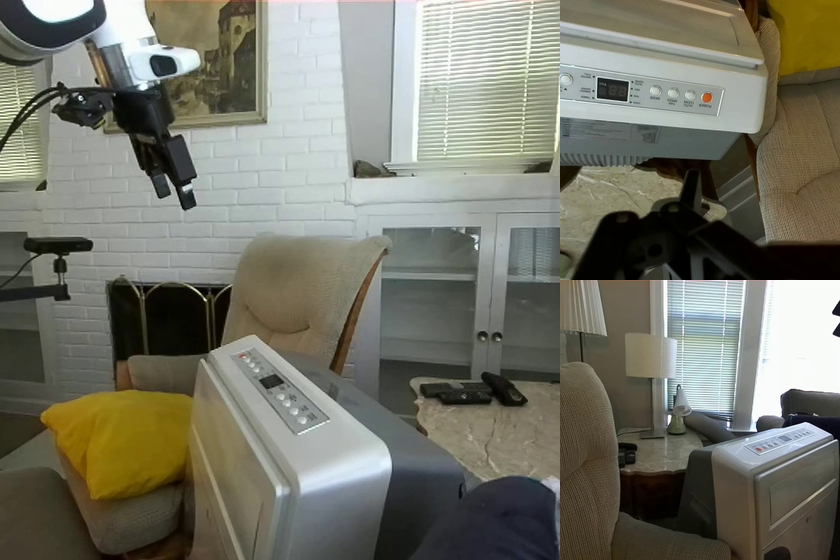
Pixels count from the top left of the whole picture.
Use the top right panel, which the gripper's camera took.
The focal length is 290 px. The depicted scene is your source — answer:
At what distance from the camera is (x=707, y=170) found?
1256 millimetres

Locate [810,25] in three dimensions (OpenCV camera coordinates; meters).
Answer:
(0.279, -0.288, 0.699)

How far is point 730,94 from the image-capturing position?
0.450 meters

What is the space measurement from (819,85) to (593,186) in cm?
81.1

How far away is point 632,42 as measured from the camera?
1.306 feet

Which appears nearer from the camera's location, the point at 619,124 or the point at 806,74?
the point at 619,124

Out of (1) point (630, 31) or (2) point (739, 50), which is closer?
(1) point (630, 31)

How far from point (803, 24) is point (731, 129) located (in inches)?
15.65

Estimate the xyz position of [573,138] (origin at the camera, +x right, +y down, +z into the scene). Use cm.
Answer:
(-20.5, -0.3, 48.5)

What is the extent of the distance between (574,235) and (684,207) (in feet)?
3.390

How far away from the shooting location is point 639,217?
112 mm

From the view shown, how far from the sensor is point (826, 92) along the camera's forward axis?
954 mm

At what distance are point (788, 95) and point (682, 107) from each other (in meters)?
0.589

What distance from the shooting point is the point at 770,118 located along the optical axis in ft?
2.700

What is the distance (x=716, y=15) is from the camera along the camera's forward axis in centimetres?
50.3

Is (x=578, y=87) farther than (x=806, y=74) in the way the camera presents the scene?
No

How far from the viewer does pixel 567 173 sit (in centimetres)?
94.1
